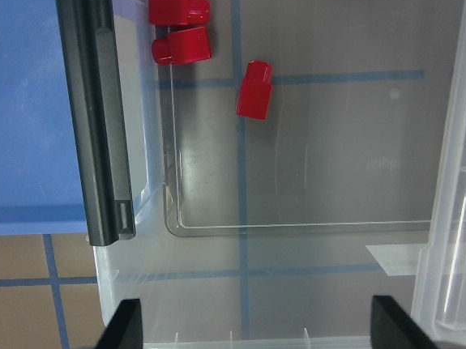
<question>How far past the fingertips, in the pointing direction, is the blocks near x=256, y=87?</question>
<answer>9.0 inches.</answer>
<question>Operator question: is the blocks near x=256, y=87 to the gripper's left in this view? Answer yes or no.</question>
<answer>no</answer>
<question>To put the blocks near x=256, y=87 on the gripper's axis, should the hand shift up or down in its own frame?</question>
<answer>Up.</answer>
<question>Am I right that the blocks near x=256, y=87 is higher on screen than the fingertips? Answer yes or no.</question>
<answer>Yes.</answer>
